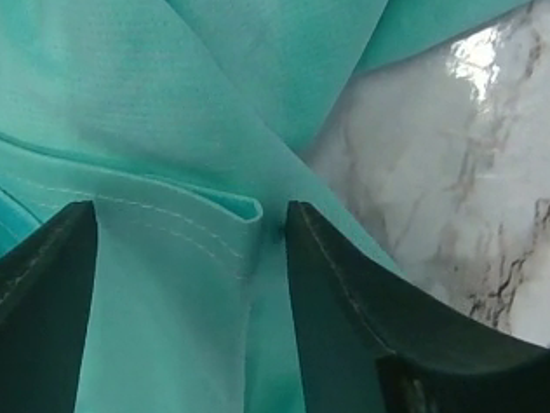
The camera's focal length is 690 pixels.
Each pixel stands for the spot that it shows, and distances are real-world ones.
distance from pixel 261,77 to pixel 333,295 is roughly 0.063m
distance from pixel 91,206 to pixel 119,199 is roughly 0.007m
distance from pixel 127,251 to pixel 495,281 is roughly 0.096m
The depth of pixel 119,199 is 0.148m.
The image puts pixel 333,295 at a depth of 0.097m.
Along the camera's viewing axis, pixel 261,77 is 0.145m out.
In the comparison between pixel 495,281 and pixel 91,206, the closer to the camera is pixel 91,206.
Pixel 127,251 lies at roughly 0.156m from the camera.
